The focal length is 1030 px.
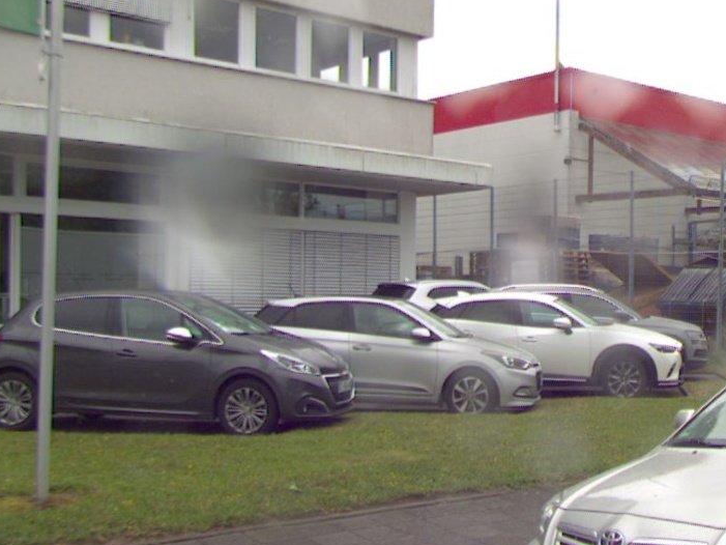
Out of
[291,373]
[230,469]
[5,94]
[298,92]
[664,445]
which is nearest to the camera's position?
[664,445]

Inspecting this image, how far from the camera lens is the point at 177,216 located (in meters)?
21.2

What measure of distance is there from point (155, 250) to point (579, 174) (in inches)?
701

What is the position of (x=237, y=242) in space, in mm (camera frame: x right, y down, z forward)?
(-2513, -580, 21884)

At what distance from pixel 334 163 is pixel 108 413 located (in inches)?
419

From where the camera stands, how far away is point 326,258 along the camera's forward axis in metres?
23.1

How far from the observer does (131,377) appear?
10851mm

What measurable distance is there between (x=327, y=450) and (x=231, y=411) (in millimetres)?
1621

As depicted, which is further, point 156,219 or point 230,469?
point 156,219

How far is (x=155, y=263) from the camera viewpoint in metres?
21.4

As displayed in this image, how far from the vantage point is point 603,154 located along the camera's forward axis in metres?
35.4

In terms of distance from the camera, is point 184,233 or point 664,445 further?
point 184,233

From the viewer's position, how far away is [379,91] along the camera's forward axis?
2361cm

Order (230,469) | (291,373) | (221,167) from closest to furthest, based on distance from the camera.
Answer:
(230,469) < (291,373) < (221,167)

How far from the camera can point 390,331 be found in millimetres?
12669

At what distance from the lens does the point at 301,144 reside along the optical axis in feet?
67.0

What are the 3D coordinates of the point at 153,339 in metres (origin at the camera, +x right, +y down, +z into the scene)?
(-2.06, 0.65, 10.80)

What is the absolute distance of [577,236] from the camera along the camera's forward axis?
28.3 meters

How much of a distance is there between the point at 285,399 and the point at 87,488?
10.4 ft

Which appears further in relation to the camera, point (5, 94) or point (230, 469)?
point (5, 94)

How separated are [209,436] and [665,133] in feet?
101

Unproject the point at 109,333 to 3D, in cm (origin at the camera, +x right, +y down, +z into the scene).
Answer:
(-253, 60, 1097)

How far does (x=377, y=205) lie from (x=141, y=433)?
13688 mm
